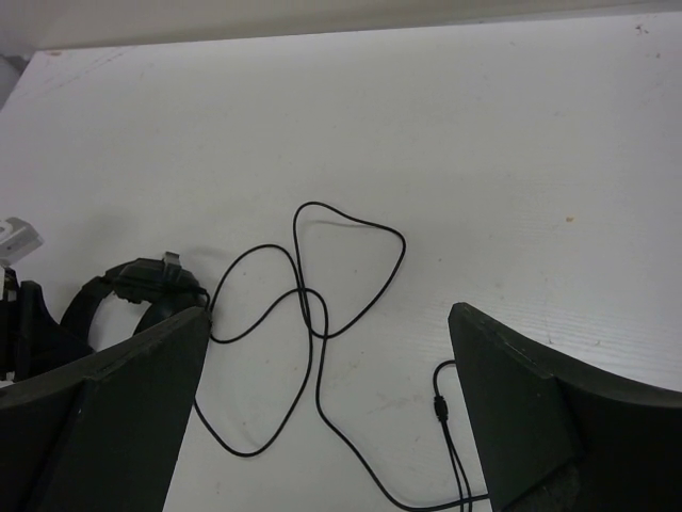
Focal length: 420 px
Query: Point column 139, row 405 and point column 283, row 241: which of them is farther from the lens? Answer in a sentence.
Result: For point column 139, row 405 versus point column 283, row 241, the deeper object is point column 283, row 241.
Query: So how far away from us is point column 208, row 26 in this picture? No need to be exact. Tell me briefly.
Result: The depth at point column 208, row 26 is 26 inches.
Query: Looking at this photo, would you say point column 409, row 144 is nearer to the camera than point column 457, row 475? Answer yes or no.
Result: no
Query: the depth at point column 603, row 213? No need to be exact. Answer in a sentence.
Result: The estimated depth of point column 603, row 213 from the camera is 16 inches.
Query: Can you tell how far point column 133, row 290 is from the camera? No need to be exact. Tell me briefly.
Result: The depth of point column 133, row 290 is 17 inches.
